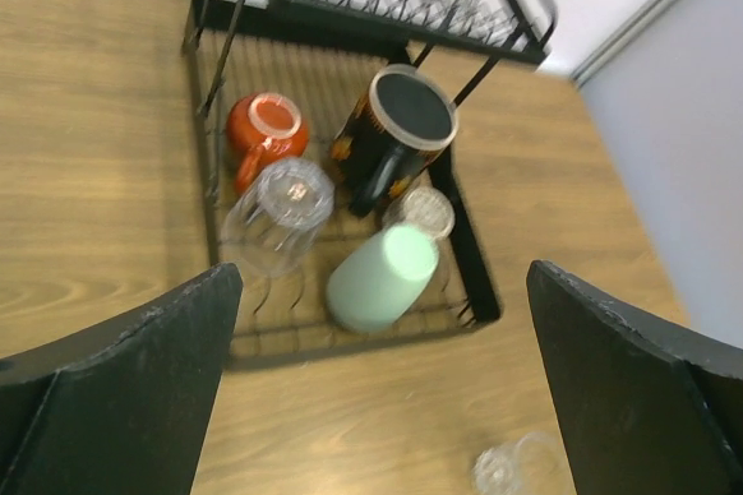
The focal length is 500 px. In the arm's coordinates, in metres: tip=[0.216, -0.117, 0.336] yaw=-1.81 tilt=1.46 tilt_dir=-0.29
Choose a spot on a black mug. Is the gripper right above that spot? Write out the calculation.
Black mug: at (402, 124)
Spot straight below the gripper: (208, 430)
Gap right in the picture ≈ 0.116 m
Gap up in the picture ≈ 0.267 m
Picture right, in the arm's axes = (cos(yaw), sin(yaw)) = (cos(-1.81), sin(-1.81)) = (-0.237, -0.972)
Picture up, in the arm's axes = (-sin(yaw), cos(yaw)) = (0.972, -0.237)
Move = gap right × picture right + gap up × picture up = 0.116 × (-0.237, -0.972) + 0.267 × (0.972, -0.237) = (0.232, -0.176) m
Target = tip + move = (0.216, -0.117) + (0.232, -0.176) = (0.448, -0.293) m
Length of the move = √(0.232² + (-0.176)²) = 0.291 m
Lined up (within 0.02 m)? 0.291 ≥ 0.02, so no
